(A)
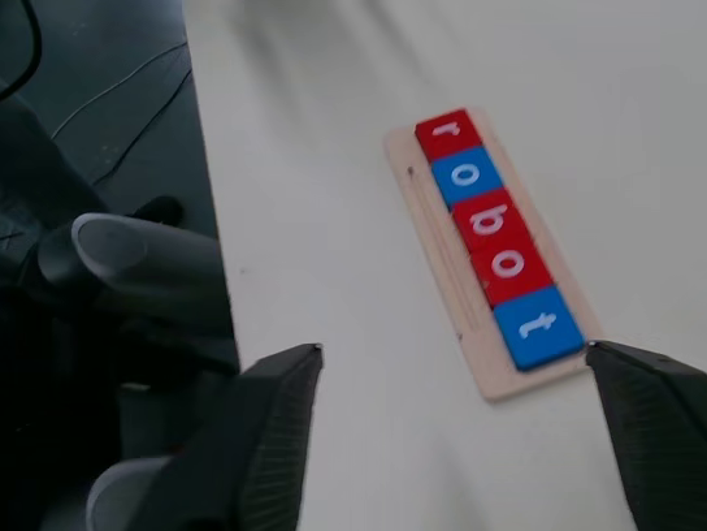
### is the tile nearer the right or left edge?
right

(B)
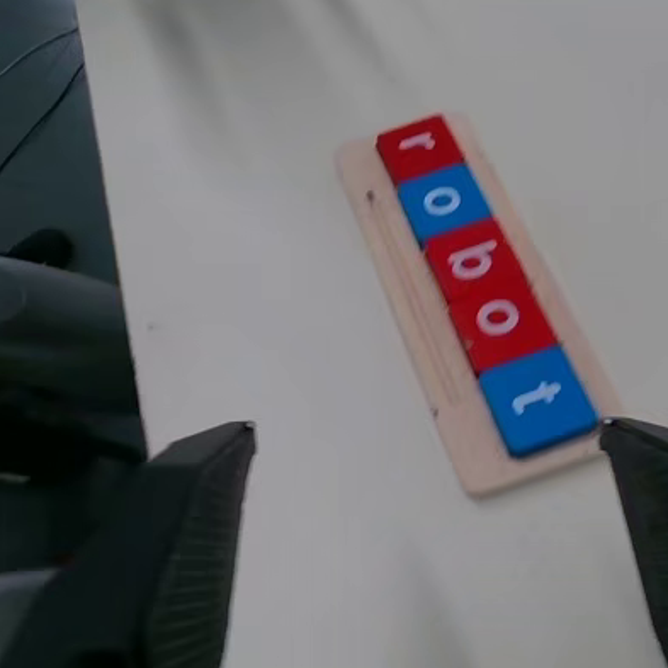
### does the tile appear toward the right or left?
right

